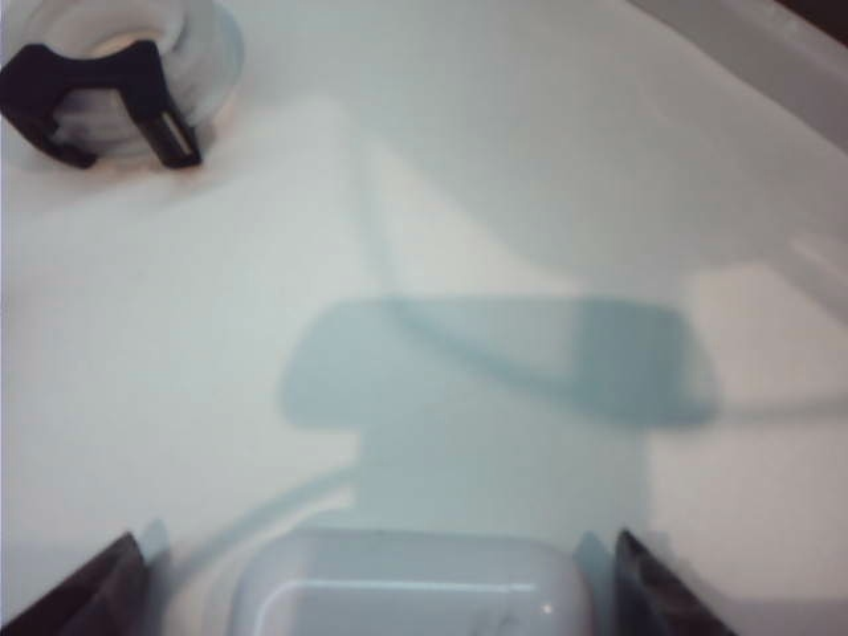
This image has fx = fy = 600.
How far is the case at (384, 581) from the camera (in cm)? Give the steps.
Physical span ~ 5.4 cm
Opposite edges: (237, 581), (583, 581)
Span in the image = 583 - 237 = 346 px
Depth = focal length * physical span / span in the image = 600 * 5.4 / 346 = 9.4 cm
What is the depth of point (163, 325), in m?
0.109
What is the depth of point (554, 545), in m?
0.099
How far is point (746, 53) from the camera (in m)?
0.129
